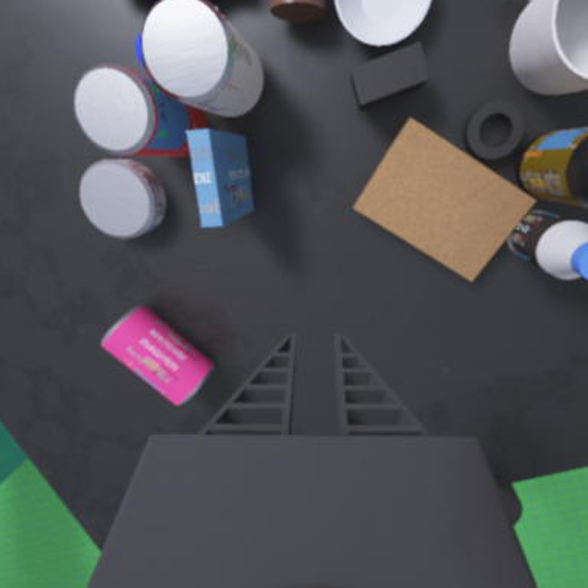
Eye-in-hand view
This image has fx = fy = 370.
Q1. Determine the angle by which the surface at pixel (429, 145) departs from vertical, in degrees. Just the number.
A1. 90

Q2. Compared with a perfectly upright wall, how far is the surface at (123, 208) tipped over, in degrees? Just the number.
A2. 90

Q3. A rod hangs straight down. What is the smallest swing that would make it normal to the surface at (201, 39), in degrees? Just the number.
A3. 0

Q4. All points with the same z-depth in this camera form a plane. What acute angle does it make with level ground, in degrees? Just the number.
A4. 22

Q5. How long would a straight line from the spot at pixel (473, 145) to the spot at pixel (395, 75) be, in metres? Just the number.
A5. 0.107

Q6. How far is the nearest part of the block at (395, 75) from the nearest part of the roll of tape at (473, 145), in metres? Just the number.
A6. 0.058

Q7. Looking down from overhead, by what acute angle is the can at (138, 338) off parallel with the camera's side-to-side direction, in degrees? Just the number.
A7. 43

